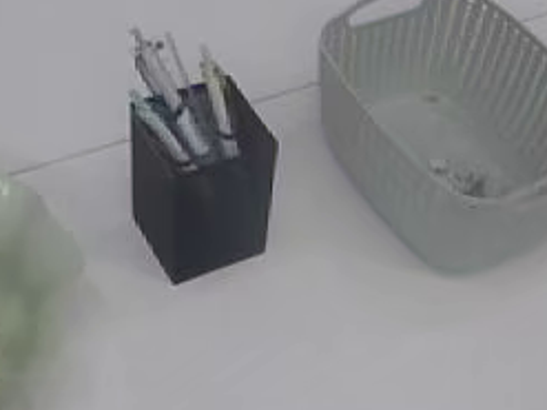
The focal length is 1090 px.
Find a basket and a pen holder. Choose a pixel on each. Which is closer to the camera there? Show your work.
Basket: at (470, 136), depth: about 85.5 cm
Pen holder: at (200, 213), depth: about 69.2 cm
Depths: 69.2 < 85.5
Closer to the camera: pen holder
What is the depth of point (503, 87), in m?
0.836
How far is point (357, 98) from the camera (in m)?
0.741
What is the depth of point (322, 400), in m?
0.688
